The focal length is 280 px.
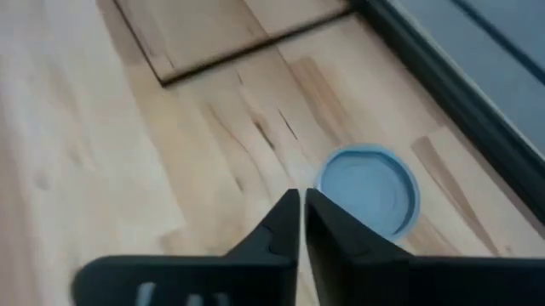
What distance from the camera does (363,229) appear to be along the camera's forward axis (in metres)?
0.07

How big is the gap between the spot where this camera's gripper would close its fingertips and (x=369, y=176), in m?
0.10

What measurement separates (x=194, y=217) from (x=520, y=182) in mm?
252

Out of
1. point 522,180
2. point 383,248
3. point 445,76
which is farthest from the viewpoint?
point 445,76

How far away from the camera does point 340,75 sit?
0.25m

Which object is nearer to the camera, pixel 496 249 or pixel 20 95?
pixel 496 249

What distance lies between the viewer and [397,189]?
0.19 m

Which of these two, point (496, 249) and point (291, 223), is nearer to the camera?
point (291, 223)

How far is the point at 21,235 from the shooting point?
0.600 feet

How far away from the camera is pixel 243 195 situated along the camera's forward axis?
20.2 centimetres

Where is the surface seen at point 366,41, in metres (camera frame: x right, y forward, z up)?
(0.089, 0.267, 0.112)

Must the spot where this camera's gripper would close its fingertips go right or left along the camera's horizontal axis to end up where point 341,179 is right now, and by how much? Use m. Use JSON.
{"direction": "right", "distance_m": 0.035}

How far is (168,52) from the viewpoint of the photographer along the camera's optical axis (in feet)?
0.82

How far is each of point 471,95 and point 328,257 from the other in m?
0.24

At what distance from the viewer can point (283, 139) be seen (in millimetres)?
220

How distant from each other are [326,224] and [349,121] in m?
0.17

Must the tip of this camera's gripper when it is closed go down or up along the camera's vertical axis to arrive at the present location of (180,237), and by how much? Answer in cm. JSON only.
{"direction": "down", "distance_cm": 3.9}

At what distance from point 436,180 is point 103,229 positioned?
0.25m

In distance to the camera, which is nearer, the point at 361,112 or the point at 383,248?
the point at 383,248

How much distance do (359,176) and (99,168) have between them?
19.2 cm

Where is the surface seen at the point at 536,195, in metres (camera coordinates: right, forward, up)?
(0.199, 0.206, -0.032)

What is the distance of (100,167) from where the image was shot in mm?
204

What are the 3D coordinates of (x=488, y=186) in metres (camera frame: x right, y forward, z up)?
(0.169, 0.215, -0.026)

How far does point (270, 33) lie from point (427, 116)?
0.17 meters

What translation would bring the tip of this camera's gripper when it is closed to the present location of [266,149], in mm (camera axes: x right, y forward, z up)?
(-18, 107, 23)

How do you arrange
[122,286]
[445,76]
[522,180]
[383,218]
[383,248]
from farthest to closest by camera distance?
1. [445,76]
2. [522,180]
3. [383,218]
4. [383,248]
5. [122,286]

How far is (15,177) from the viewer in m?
0.20
